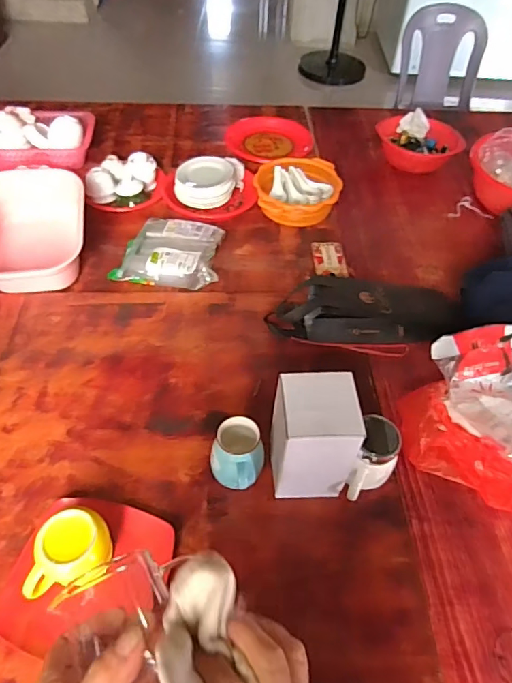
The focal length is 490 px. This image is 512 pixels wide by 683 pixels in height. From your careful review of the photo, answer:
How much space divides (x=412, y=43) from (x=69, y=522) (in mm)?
2204

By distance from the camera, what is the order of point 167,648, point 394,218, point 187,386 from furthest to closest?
1. point 394,218
2. point 187,386
3. point 167,648

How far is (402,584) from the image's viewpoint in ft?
2.322

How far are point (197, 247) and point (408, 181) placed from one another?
0.681m

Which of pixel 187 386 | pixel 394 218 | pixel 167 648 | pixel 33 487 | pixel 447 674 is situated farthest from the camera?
pixel 394 218

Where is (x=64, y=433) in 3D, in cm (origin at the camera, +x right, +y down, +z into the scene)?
(-33.0, 15.9, 84.9)

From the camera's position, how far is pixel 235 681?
0.273 metres

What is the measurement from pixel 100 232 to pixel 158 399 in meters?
0.541

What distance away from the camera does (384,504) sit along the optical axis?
30.78 inches

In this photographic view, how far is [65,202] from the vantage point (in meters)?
1.139

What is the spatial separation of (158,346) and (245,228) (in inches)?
16.91

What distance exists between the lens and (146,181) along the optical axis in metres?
1.292

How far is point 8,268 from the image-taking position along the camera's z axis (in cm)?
113.0

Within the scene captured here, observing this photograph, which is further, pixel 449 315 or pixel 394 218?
pixel 394 218

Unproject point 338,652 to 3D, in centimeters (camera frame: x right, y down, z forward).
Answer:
(10.6, 40.0, 63.5)

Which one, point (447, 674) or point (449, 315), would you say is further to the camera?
point (449, 315)

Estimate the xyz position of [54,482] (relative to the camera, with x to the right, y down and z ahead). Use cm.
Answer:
(-32.4, 22.7, 79.4)

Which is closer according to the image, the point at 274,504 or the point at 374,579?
the point at 374,579

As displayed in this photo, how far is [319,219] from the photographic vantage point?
1.241 metres

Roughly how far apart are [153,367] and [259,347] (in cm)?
20.9

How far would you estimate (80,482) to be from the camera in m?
0.794

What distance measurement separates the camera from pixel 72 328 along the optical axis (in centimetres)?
100.0

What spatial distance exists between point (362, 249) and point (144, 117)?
0.886m
